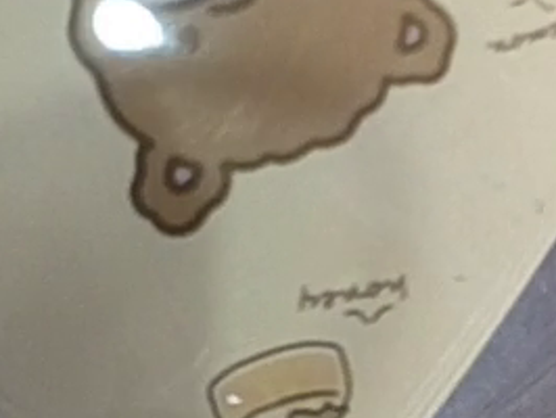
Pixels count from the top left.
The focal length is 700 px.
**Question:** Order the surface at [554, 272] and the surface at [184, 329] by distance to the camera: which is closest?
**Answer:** the surface at [184, 329]

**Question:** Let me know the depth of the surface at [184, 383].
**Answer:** about 0.095 m

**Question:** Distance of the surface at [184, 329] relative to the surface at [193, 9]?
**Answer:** about 0.043 m

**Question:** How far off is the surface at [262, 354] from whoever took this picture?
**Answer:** about 0.097 m

